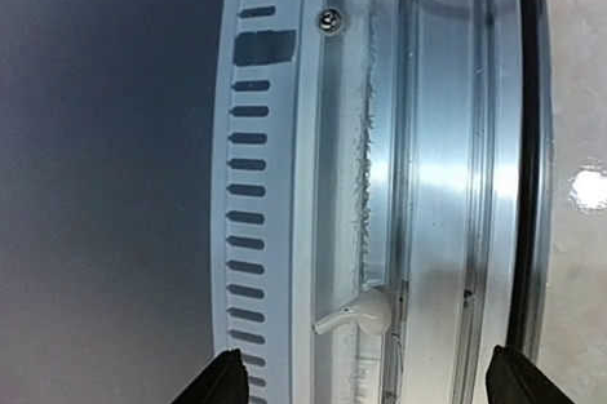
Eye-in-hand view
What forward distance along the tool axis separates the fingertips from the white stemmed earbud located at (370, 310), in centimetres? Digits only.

6.1

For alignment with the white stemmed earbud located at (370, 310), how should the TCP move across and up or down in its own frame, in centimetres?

0.2 to the right and 4.1 down

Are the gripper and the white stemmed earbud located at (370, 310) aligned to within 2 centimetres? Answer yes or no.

no

